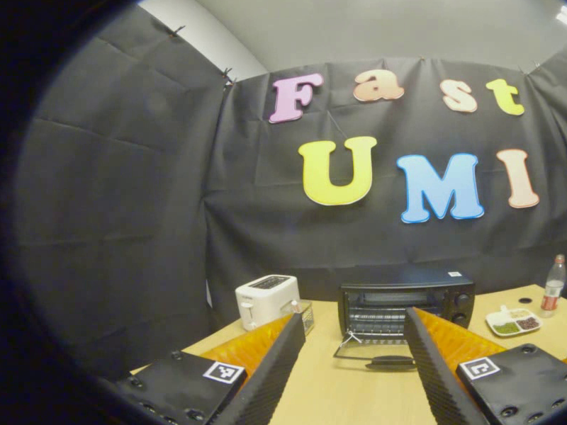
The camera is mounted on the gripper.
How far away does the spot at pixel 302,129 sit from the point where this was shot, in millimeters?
1050
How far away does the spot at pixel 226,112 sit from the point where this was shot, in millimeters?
1221
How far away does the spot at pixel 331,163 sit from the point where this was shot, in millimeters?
979
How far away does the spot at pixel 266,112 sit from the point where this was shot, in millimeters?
1165
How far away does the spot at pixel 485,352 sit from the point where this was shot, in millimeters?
52
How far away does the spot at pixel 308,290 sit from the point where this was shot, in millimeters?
954
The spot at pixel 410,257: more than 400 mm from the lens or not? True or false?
true
